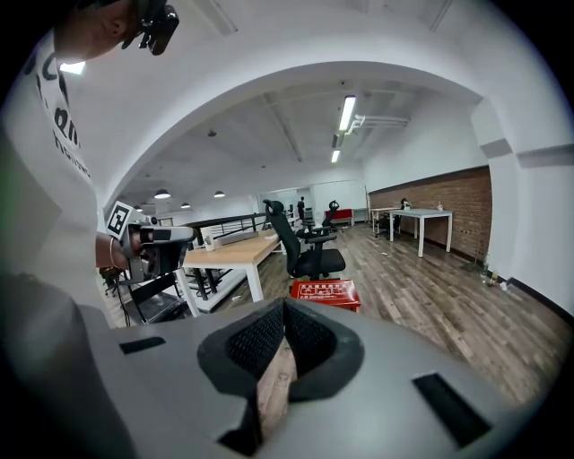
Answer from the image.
(1) Tell me how far into the scene the point at (345, 256) sits, measured from the camera.
(A) 14 feet (B) 8 feet
Solution: B
(2) is the camera less than 30 feet away from the point at (291, 125)
(A) Yes (B) No
Solution: A
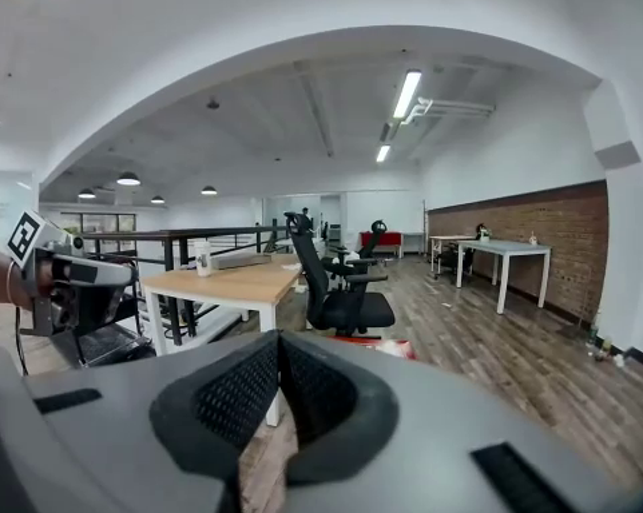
(3) Tell me how far into the scene the point at (147, 107) sits, measured from the camera.
(A) 2 feet (B) 4 feet
Solution: B
(4) is the camera less than 7 feet away from the point at (316, 112)
(A) No (B) Yes
Solution: A
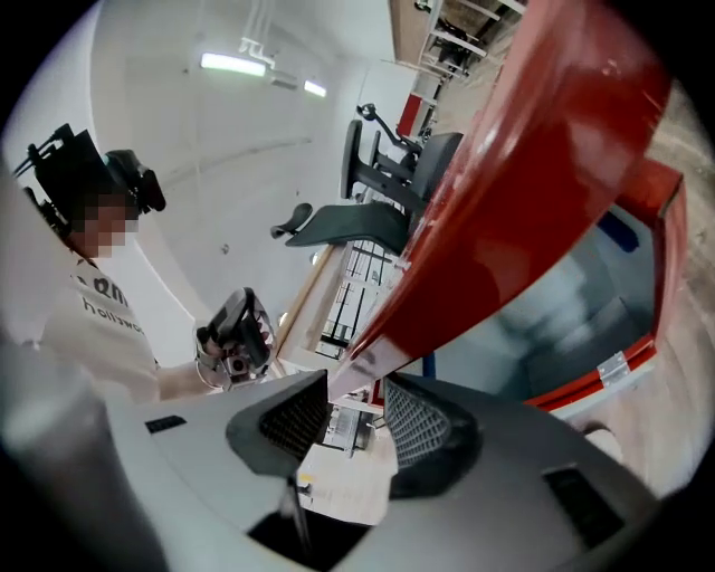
(5) Tell me how far into the scene the point at (394, 139) sits, measured from the camera.
(A) 6 feet (B) 3 feet (C) 4 feet (D) 9 feet
Solution: C
(6) is the camera less than 2 feet away from the point at (375, 165)
(A) No (B) Yes
Solution: A
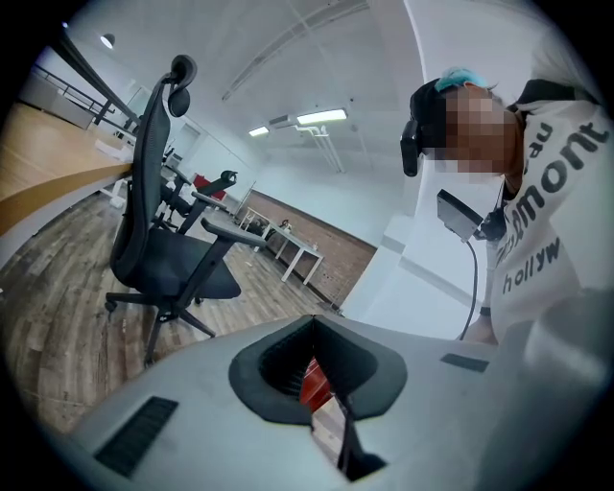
(7) Tell me how far into the scene the point at (339, 290) sits, measured from the camera.
(A) 5 feet (B) 9 feet
Solution: B
(8) is the camera less than 10 feet away from the point at (246, 280)
(A) No (B) Yes
Solution: B
